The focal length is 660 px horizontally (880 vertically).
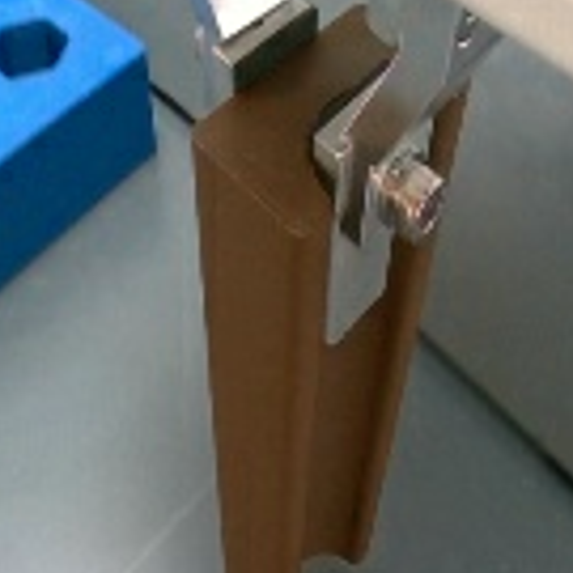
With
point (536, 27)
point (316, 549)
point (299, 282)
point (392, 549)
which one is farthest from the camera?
point (392, 549)

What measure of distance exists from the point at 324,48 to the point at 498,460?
0.192 metres

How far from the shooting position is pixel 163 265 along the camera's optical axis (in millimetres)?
342

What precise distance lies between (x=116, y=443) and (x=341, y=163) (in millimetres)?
199

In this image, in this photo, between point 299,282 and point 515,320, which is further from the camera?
point 515,320

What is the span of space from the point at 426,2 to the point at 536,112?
0.212 metres

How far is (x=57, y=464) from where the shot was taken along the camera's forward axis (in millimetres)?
279

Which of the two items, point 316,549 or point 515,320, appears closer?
point 316,549

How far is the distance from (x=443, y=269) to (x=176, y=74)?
7.40 inches

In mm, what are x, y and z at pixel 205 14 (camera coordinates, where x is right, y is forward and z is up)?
(-16, 134, 39)

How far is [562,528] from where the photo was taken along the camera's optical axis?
0.271 m

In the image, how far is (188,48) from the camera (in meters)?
0.398

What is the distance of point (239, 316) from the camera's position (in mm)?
143

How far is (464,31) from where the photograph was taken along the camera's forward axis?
103 mm

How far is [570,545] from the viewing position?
267mm

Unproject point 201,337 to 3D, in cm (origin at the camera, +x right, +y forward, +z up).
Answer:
(-4.1, 31.9, -1.9)

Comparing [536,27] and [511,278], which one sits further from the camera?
[511,278]

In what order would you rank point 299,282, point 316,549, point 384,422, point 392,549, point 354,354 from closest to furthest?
point 299,282
point 354,354
point 384,422
point 316,549
point 392,549

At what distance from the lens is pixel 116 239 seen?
350 mm

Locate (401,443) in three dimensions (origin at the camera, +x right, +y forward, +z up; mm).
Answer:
(51, 291, -52)

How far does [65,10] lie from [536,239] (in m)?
0.260

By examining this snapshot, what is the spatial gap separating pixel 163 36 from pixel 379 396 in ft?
0.912

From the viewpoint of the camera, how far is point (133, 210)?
1.192 ft
